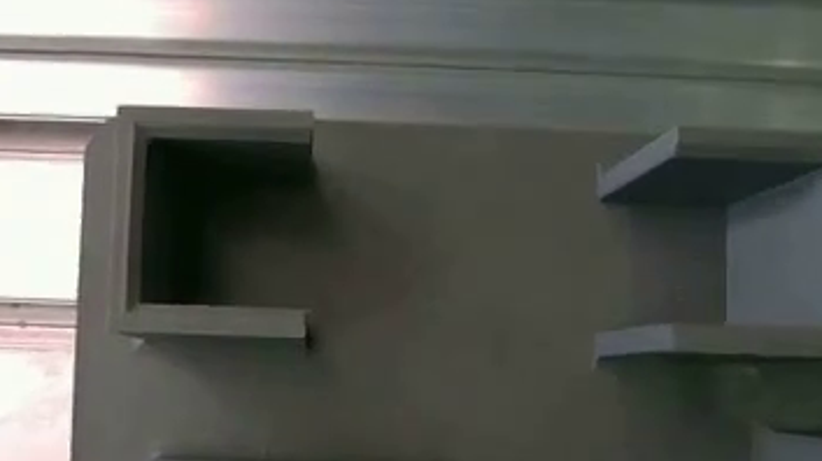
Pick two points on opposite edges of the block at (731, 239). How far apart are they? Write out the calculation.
Physical span ~ 3.8 cm
Endpoints: (731, 131), (731, 355)
Apparent span = 355 - 131 = 224 px
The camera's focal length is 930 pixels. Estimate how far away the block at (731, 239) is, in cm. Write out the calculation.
Distance = focal length * physical span / apparent span = 930 * 3.8 / 224 = 15.8 cm
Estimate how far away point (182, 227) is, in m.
0.189
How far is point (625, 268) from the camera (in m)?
0.191
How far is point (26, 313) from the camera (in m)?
0.201
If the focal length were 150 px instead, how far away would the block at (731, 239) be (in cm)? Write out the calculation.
Distance = focal length * physical span / apparent span = 150 * 3.8 / 224 = 2.5 cm
